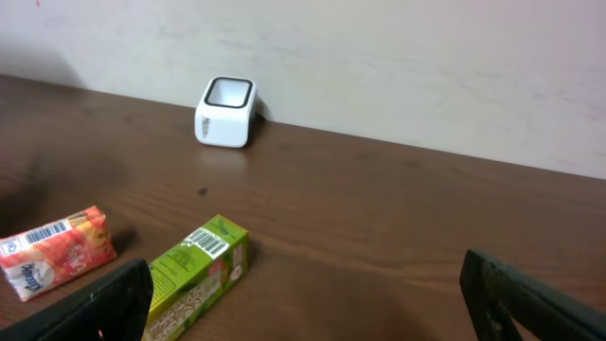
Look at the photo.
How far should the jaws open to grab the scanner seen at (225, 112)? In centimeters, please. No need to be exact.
9cm.
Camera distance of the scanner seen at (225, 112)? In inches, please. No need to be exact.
19in.
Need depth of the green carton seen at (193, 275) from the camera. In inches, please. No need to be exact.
9in.
